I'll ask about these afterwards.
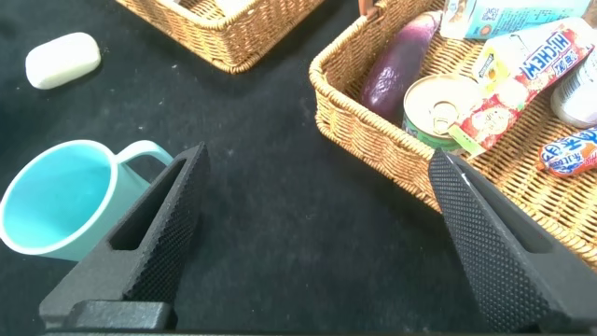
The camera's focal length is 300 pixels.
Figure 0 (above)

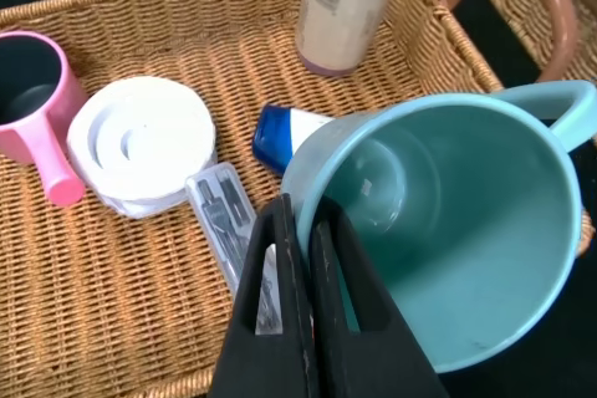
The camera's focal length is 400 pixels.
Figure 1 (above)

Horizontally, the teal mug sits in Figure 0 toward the left.
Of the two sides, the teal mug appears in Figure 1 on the right.
